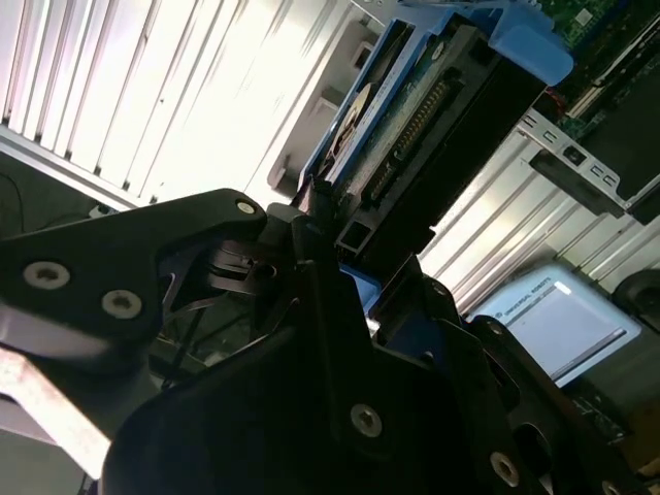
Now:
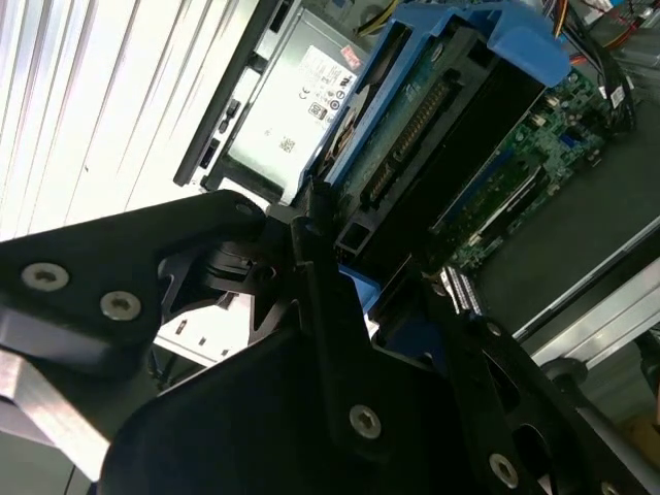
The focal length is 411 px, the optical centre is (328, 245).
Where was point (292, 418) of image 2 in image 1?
on the gripper
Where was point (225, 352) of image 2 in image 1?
hidden
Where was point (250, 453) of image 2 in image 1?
on the gripper
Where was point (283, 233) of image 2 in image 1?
on the gripper
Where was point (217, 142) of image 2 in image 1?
out of view
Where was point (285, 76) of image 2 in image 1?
out of view
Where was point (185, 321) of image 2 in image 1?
hidden
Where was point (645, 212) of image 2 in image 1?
out of view
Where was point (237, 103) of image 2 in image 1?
out of view
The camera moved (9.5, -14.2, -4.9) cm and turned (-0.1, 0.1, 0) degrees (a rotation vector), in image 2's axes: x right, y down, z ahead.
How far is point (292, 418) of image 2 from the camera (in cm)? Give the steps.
Match in image 1: it moves with the camera, so can't triangulate
Estimated depth ~ 6.6 cm
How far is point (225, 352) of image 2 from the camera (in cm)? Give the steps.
Match in image 1: hidden, so can't triangulate
Estimated depth ~ 66.2 cm
